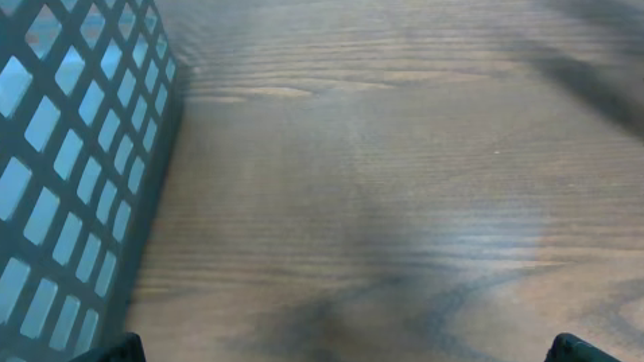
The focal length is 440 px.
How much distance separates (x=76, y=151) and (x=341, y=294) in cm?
17.7

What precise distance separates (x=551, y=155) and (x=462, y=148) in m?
0.07

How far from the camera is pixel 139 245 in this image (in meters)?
0.32

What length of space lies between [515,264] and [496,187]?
0.205ft

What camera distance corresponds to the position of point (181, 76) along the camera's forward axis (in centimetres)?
43.7

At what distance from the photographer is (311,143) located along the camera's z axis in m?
0.37

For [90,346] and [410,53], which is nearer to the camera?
[90,346]

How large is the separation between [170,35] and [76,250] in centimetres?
31.2

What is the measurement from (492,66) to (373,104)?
0.378 feet

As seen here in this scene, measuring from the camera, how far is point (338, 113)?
384 millimetres

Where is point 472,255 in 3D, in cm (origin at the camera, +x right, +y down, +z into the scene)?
(10.4, 5.1, 29.5)

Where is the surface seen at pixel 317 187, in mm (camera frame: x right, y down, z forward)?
(-3, 6, 343)

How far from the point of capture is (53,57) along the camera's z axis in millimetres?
218

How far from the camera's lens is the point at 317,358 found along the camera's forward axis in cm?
27.0

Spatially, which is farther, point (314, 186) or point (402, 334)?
point (314, 186)

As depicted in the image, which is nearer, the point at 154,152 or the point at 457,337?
the point at 457,337

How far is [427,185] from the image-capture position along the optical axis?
33.2 cm

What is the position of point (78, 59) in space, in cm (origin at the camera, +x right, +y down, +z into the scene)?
(-12.7, -6.3, 23.8)

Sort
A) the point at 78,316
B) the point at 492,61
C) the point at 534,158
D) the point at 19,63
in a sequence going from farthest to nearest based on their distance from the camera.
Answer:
the point at 492,61
the point at 534,158
the point at 78,316
the point at 19,63

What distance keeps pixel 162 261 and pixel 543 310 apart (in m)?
0.27

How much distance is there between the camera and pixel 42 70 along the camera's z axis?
210 mm

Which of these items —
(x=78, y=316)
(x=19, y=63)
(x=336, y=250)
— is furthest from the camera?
(x=336, y=250)

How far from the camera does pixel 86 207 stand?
0.24m
